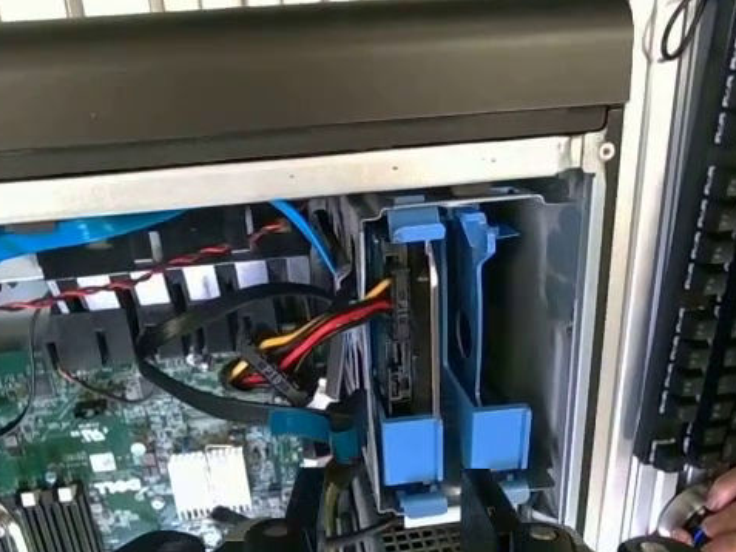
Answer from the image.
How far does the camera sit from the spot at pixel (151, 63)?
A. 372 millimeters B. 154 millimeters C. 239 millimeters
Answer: B
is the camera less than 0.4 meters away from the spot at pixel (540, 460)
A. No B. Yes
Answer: B
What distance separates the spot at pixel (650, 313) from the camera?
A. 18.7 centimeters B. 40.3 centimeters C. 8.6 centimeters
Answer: B
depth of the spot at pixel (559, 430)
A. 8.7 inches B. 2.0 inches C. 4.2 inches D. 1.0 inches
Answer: A
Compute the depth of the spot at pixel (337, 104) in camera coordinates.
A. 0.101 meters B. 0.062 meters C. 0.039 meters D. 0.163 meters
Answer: D
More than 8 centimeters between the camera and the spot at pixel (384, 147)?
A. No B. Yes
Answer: B
